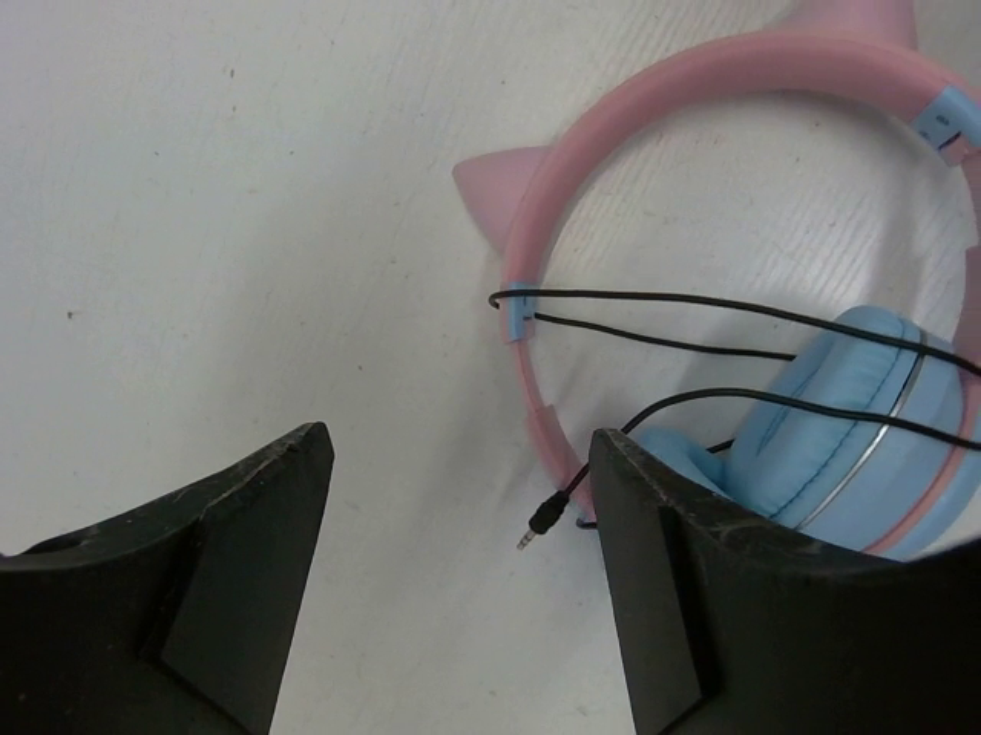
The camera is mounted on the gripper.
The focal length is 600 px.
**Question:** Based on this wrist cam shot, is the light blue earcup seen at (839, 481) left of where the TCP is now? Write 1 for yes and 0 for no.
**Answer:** 0

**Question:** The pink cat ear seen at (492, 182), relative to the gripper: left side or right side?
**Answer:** Right for the pink cat ear seen at (492, 182).

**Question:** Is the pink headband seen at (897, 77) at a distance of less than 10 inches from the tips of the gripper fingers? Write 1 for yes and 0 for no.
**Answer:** 1

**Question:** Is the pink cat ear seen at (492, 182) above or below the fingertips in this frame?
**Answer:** In the frame, the pink cat ear seen at (492, 182) is above the fingertips.

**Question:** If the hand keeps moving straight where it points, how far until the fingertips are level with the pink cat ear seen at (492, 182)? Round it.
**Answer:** Roughly 6 inches ahead of the tips.

